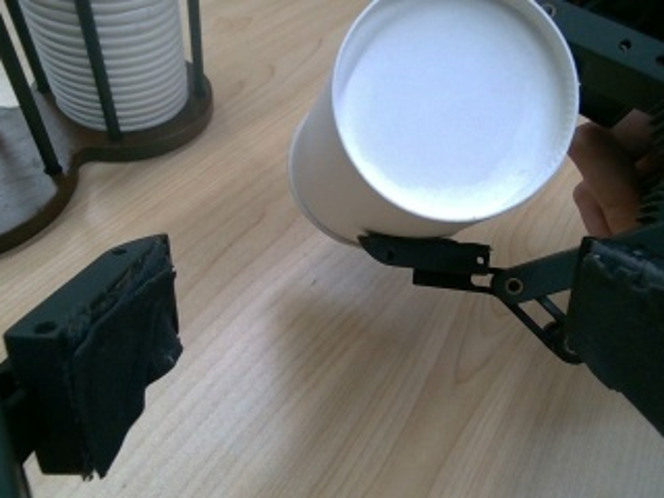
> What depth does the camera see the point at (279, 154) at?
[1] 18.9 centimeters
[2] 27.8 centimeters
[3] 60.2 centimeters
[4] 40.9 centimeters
2
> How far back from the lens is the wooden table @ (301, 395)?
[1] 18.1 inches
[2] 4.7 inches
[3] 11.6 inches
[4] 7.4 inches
4
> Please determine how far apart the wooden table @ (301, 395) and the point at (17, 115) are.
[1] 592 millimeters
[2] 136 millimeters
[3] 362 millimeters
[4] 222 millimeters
4
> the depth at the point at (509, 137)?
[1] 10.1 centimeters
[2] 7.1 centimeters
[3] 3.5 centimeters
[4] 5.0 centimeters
1
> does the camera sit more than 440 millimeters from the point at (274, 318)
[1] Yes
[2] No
2
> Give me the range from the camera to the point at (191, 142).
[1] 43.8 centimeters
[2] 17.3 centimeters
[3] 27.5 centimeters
3
